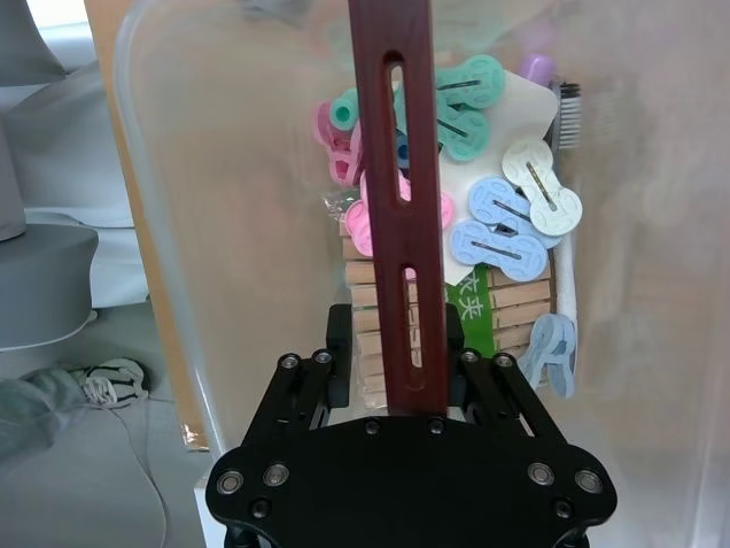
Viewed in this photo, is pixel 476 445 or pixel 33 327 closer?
pixel 476 445

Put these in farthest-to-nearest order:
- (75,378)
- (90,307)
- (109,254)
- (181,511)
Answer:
(181,511)
(75,378)
(109,254)
(90,307)

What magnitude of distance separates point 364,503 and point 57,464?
4.679 feet

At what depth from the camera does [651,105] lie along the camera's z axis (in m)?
0.254

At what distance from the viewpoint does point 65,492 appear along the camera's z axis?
121.5cm

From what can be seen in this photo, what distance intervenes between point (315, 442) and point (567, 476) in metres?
0.064

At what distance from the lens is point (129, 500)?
1.193 metres

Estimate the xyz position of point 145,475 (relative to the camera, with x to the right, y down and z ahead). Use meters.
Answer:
(-0.570, 0.521, 1.153)

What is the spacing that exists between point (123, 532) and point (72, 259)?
1.223 meters

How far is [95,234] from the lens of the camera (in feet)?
1.290

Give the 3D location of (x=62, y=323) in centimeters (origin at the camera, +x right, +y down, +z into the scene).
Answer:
(-24.9, 4.1, 36.5)

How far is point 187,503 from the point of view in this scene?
116.6cm

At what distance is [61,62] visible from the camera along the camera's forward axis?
16.08 inches

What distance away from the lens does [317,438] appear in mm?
121

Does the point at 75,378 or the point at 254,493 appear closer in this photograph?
the point at 254,493

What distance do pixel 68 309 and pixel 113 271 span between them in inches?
11.74

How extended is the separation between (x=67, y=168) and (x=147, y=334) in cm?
62.1

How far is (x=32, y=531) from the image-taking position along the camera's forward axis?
4.228 ft

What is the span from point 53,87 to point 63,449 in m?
1.087

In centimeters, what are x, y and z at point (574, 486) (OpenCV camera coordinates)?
(5.0, 5.1, 10.8)

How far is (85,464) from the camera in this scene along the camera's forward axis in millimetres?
1168

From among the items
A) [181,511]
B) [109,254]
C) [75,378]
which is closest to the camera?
[109,254]

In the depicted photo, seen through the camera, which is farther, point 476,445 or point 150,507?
point 150,507
